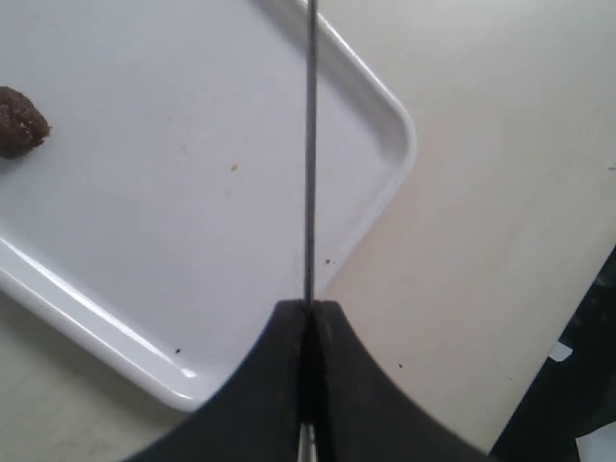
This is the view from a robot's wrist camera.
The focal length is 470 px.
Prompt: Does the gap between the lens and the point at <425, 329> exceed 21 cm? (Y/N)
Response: Y

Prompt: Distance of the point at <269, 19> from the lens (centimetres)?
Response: 24.9

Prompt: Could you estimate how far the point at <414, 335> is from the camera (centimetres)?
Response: 27.9

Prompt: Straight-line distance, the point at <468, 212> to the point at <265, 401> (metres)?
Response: 0.248

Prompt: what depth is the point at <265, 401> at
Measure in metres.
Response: 0.073

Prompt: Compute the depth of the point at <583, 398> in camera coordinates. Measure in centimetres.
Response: 43.9

